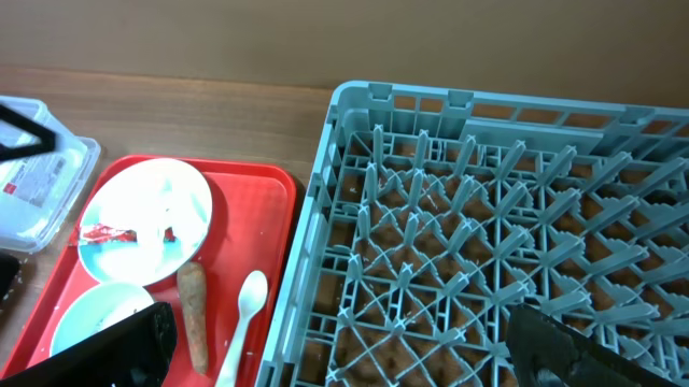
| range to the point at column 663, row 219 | 37 centimeters |
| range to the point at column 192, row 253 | 43 centimeters |
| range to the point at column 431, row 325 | 38 centimeters |
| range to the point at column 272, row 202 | 47 centimeters |
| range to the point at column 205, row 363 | 38 centimeters |
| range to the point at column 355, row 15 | 43 centimeters |
